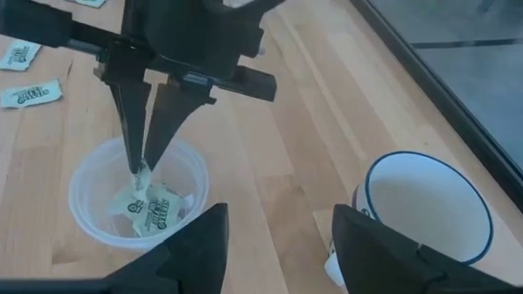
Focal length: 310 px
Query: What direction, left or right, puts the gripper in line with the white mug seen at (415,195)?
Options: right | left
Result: right
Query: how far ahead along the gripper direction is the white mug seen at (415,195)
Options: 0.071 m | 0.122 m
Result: 0.122 m
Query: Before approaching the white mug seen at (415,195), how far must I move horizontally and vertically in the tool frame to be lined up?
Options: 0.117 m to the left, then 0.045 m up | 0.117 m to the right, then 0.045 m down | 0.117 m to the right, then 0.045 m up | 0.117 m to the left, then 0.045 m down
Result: 0.117 m to the right, then 0.045 m down
